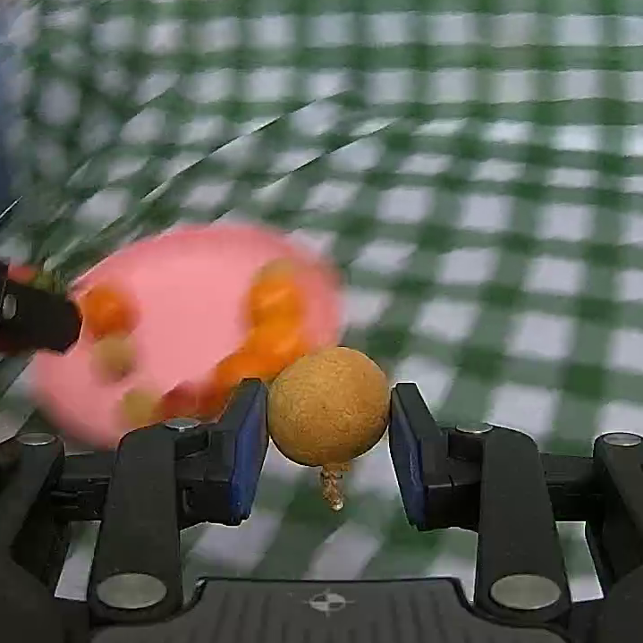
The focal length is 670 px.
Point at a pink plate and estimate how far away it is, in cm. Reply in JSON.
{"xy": [190, 276], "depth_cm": 46.4}
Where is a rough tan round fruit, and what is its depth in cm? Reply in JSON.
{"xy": [329, 401], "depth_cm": 12.7}
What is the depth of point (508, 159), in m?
0.534
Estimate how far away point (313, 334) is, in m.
0.386
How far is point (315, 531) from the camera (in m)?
0.297
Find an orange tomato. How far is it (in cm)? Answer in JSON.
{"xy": [105, 309], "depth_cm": 41.7}
